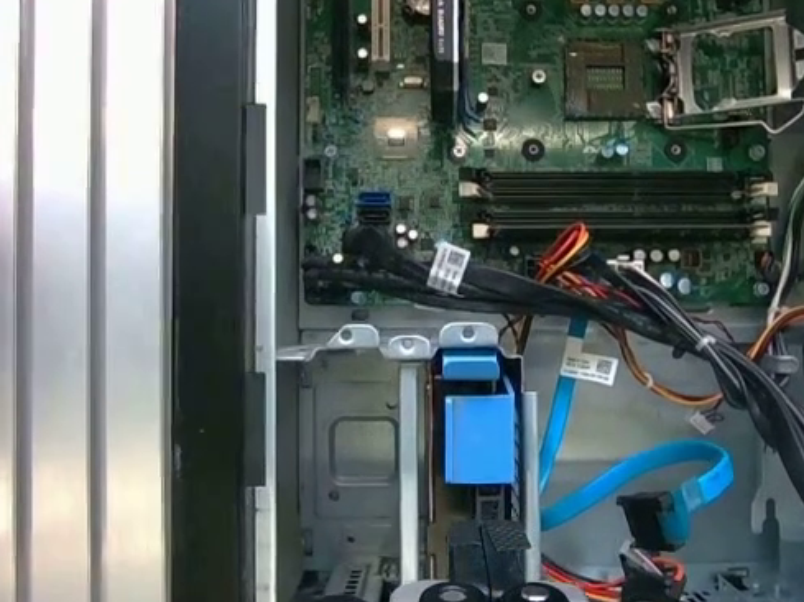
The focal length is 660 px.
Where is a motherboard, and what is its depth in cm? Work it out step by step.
Position in the image: (507, 91)
Edge pixels: (304, 96), (771, 103)
Apparent size = √((771 - 304)² + (103 - 96)²) = 467 px
Physical size ≈ 23.5 cm
Depth = focal length × physical size / apparent size = 660 × 23.5 / 467 = 33.2 cm
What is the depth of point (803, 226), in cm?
35.0
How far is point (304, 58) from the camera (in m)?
0.345
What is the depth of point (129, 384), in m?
0.351
